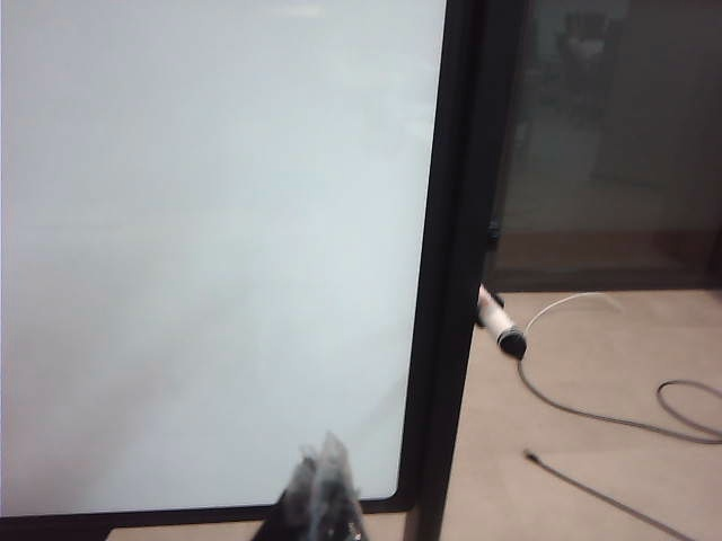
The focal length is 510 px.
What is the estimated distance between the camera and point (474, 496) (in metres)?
1.239

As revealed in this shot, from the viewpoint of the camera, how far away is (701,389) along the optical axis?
1689mm

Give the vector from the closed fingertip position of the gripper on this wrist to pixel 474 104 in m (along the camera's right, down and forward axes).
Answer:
(0.064, -0.122, 0.169)

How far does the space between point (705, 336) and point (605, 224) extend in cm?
57.0

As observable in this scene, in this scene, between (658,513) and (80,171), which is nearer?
(80,171)

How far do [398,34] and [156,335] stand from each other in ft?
0.744

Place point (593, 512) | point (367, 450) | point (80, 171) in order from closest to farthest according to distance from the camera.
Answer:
point (80, 171), point (367, 450), point (593, 512)

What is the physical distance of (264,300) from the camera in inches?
12.57

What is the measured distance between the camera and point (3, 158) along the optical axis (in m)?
0.271

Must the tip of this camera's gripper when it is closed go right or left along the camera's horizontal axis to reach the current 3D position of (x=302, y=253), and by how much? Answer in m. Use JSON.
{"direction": "left", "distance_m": 0.030}

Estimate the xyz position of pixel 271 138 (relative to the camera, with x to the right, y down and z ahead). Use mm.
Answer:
(-52, -71, 278)

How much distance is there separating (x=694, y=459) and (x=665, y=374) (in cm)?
41.4

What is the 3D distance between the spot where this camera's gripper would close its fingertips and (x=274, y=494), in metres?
0.325

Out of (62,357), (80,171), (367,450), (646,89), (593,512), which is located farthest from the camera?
(646,89)

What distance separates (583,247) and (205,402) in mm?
2107

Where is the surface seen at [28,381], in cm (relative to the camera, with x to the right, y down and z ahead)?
(-21.5, 7.2, 32.7)

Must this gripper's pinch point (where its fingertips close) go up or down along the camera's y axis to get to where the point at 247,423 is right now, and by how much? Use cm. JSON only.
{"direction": "down", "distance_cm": 7.0}

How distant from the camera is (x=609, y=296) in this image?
2267mm

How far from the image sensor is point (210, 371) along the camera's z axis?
13.27 inches

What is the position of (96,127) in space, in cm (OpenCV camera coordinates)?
(-14.1, -7.3, 26.8)

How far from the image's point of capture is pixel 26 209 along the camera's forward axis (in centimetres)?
28.3

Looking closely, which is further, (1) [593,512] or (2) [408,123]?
(1) [593,512]

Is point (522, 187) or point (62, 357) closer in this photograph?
point (62, 357)

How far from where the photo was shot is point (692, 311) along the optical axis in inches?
85.90

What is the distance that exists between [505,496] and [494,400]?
36.5 centimetres

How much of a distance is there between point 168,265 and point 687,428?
1.662 metres

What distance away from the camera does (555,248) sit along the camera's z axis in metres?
2.166
